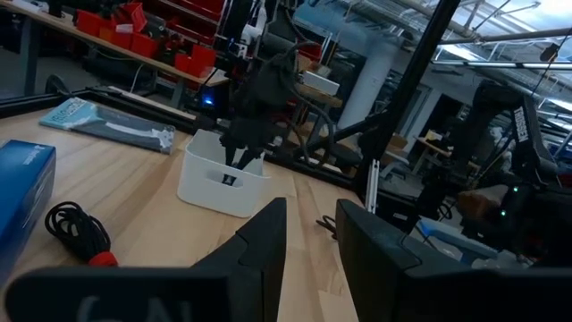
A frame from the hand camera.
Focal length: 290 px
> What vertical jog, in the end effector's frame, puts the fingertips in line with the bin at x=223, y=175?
Down by 11.5 cm.
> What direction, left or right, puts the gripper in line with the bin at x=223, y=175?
Left.
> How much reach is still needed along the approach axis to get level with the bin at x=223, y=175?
31.8 cm.
